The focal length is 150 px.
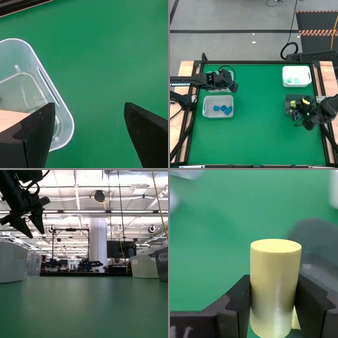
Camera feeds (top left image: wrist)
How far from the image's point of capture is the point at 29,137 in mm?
62

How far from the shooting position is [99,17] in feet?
1.022

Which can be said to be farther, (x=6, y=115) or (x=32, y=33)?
(x=32, y=33)

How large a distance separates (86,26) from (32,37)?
0.105m

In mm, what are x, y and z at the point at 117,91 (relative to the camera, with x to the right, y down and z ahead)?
(58, 14, 270)

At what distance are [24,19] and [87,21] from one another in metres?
0.120

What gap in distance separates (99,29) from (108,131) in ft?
0.636

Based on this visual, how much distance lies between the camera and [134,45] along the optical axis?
30.7 centimetres

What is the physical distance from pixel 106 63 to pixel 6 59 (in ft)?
0.552

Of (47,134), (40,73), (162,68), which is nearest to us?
(47,134)

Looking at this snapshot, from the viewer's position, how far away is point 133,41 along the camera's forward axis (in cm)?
30.9

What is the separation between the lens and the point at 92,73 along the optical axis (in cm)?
27.0

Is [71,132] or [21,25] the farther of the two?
[21,25]

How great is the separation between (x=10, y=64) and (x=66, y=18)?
0.484ft

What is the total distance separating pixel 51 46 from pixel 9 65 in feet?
0.279

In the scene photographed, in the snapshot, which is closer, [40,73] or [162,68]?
[40,73]

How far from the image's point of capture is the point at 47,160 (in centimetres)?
21.5

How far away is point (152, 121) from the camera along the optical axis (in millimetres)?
76

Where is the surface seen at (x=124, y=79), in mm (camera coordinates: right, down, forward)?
(73, -9, 280)

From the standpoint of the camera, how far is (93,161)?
22.7cm

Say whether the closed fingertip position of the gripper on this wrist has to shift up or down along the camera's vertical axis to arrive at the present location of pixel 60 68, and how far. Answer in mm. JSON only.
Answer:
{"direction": "up", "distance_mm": 46}

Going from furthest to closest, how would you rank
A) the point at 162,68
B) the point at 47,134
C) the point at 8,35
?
the point at 162,68
the point at 8,35
the point at 47,134

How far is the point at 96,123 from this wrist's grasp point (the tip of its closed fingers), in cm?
14.3

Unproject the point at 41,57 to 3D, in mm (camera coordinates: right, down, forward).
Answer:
(-74, -46, 261)

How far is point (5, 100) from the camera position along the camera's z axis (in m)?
0.227

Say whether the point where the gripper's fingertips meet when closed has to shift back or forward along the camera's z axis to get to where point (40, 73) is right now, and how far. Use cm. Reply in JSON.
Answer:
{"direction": "forward", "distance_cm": 8.7}

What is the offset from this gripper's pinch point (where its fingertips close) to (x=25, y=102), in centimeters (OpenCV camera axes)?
(-9.6, 0.9, 12.2)
